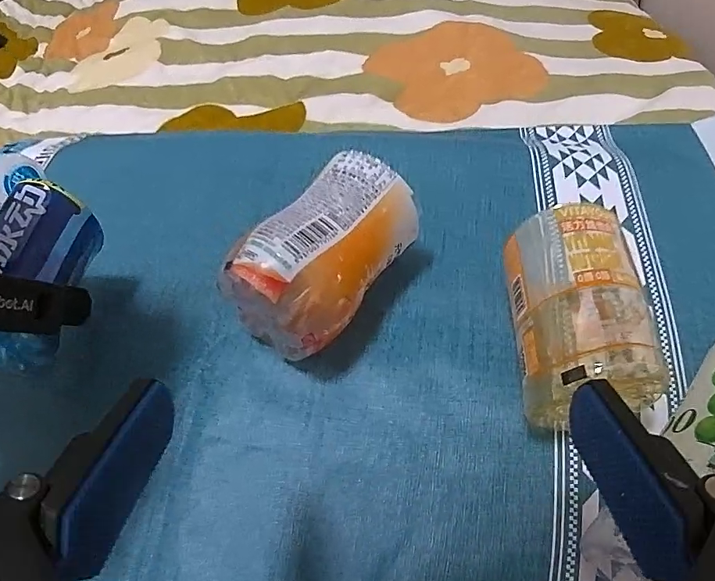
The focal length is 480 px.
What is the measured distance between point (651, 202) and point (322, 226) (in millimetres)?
209

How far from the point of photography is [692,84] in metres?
0.550

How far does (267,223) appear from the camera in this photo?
0.664 feet

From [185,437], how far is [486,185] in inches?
8.57

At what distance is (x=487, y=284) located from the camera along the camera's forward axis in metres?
0.238

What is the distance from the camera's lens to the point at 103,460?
7.7 centimetres

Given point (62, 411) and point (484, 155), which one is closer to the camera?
point (62, 411)

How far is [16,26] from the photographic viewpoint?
94.5cm

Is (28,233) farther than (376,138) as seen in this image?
No

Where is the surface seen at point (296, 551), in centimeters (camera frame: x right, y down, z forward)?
(-2.5, 10.7, 17.5)

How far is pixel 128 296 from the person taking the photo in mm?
258

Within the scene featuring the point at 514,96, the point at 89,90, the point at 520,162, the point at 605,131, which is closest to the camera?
the point at 520,162

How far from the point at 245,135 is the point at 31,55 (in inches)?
41.94

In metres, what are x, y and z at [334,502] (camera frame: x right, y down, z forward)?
(-0.010, 0.088, 0.186)

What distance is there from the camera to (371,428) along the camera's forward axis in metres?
0.203

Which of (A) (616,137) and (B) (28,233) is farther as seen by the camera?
(A) (616,137)

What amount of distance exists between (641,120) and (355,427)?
563mm

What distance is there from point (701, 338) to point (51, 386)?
1.151 feet

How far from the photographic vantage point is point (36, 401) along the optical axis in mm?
223

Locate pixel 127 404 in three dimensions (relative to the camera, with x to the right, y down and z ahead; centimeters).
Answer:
(-5.0, 2.5, 9.4)

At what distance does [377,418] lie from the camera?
8.09 inches

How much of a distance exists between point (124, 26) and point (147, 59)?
23.0 cm

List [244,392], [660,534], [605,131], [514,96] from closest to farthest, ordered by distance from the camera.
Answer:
[660,534] < [244,392] < [605,131] < [514,96]
